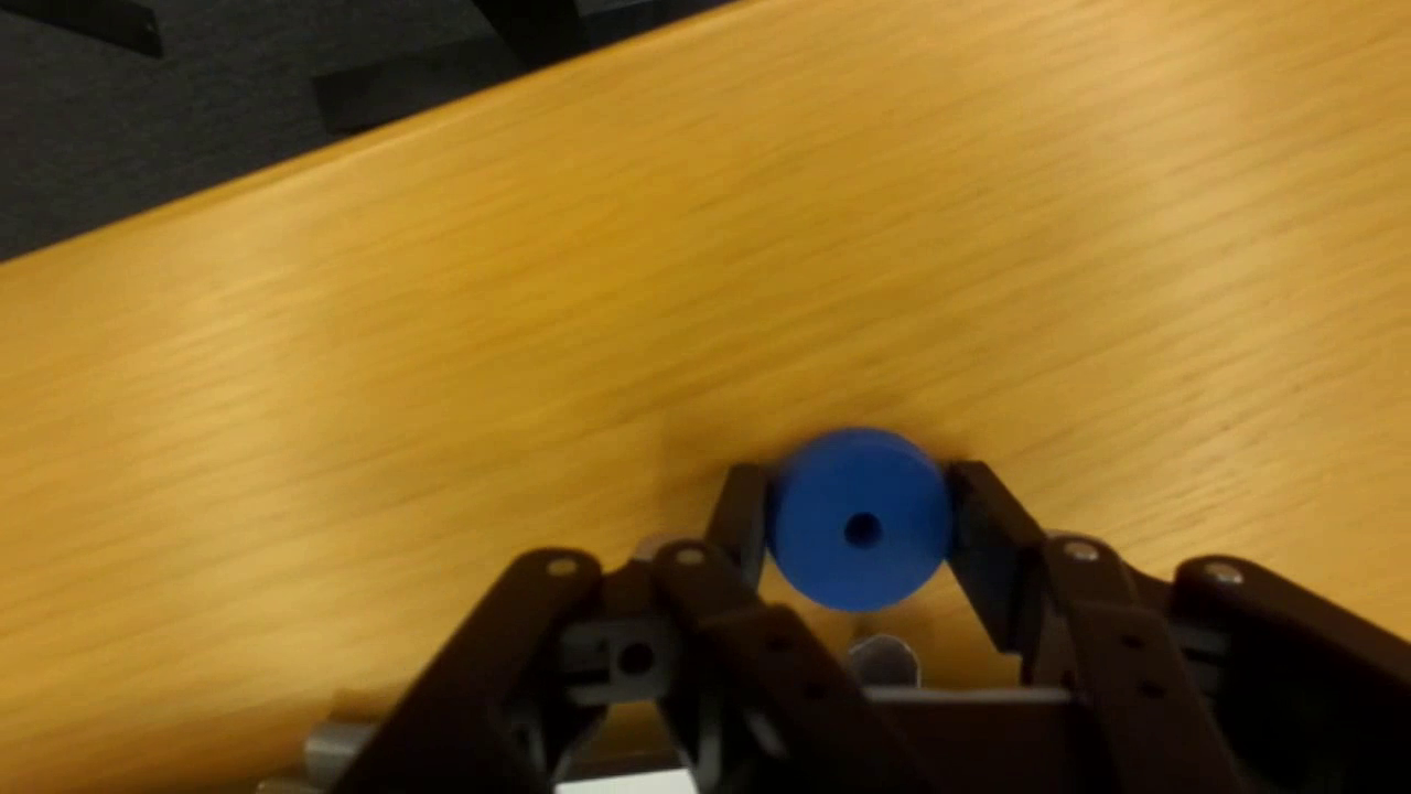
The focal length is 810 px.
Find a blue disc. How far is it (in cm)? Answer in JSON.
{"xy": [844, 484], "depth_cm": 15.8}
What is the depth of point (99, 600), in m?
0.17
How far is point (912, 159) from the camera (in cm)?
15.6
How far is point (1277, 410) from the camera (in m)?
0.17
